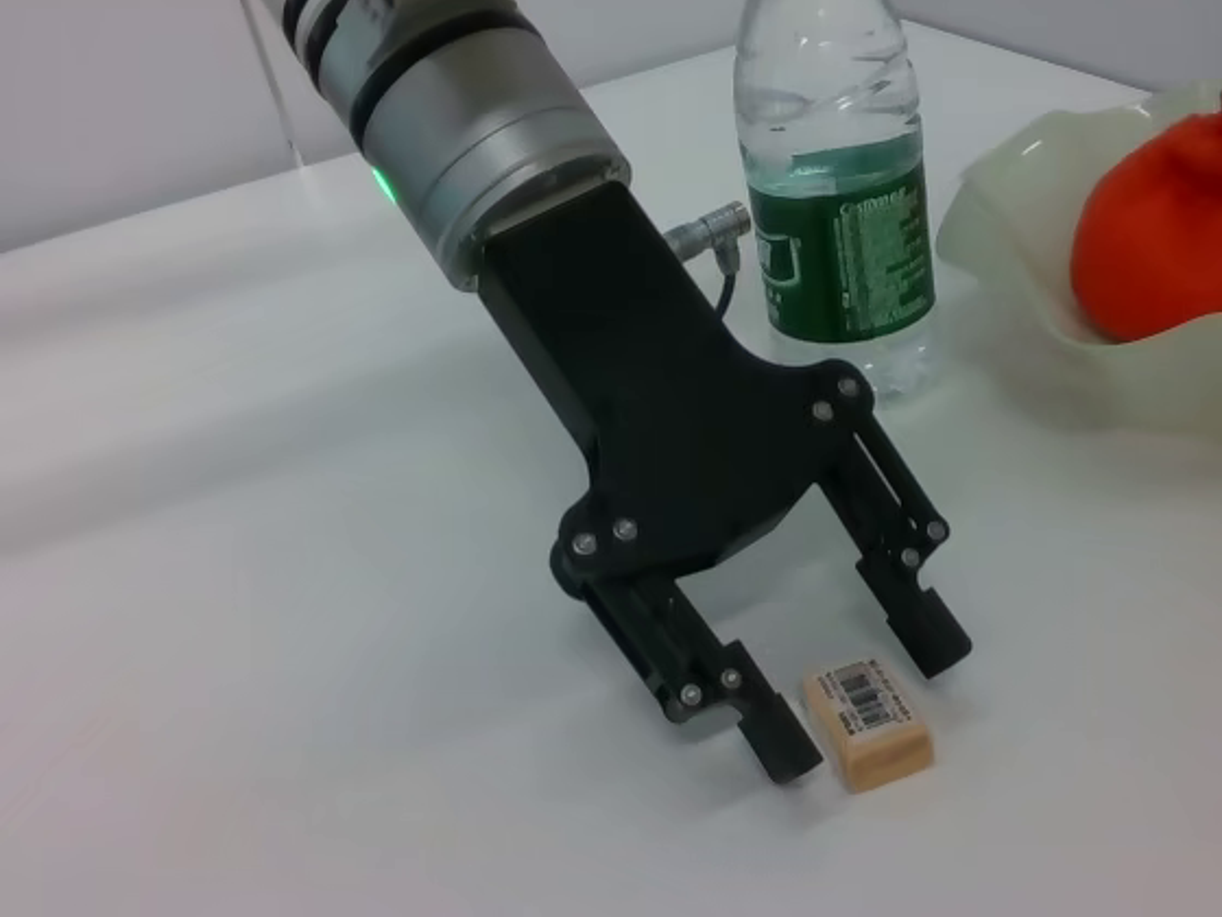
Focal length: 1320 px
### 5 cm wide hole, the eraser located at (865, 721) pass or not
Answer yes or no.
Yes.

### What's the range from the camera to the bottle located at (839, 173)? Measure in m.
0.412 m.

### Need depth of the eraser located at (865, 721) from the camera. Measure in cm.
31.1 cm.

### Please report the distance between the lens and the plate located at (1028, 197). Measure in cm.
49.1 cm.

